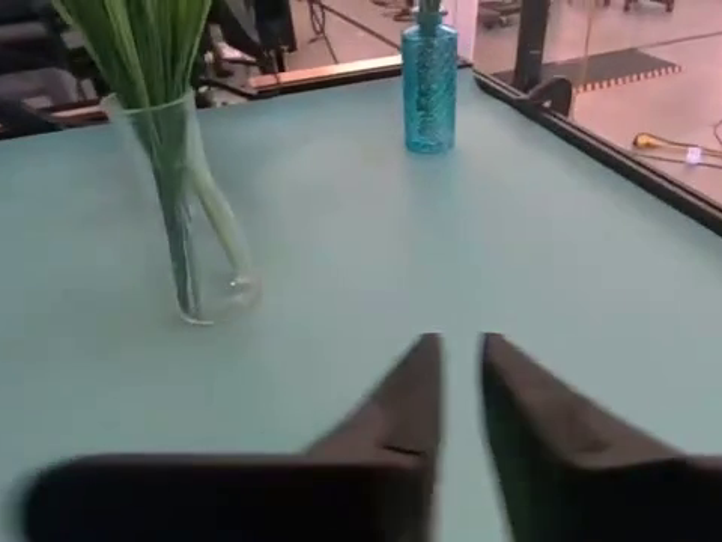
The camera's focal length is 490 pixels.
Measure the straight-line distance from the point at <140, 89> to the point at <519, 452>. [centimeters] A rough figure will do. 28 cm
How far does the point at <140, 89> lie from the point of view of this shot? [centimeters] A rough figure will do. 28 cm
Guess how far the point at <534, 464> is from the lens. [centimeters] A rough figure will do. 7 cm
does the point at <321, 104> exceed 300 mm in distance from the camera Yes
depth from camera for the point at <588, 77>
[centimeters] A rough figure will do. 291 cm
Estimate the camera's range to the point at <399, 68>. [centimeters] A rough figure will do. 70 cm
